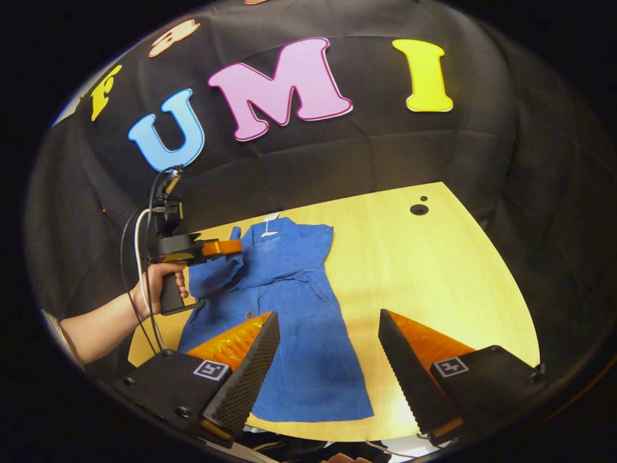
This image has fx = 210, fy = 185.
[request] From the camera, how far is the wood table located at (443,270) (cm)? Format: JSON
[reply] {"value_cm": 34.6}
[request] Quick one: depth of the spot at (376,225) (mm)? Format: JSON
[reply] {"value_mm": 536}
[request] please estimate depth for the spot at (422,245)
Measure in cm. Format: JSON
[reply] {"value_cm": 41.8}
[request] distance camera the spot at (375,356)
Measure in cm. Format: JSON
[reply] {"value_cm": 26.4}
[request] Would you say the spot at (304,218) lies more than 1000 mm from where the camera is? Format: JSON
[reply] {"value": false}
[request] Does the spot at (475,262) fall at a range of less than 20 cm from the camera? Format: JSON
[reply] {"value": false}
